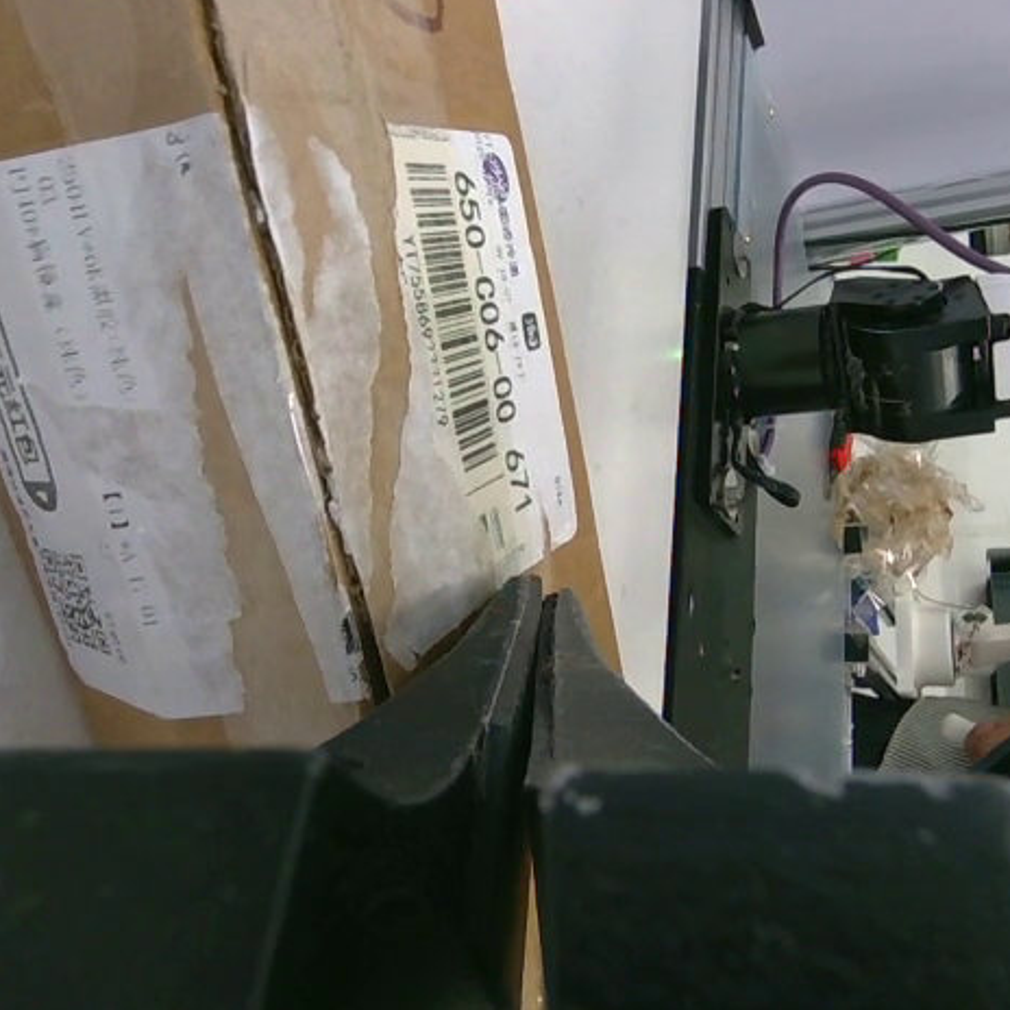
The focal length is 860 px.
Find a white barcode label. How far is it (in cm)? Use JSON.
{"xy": [477, 323], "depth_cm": 13.1}
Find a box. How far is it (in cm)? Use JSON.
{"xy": [216, 218], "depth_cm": 9.3}
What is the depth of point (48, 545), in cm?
12.2
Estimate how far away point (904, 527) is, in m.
0.906
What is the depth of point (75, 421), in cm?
11.0
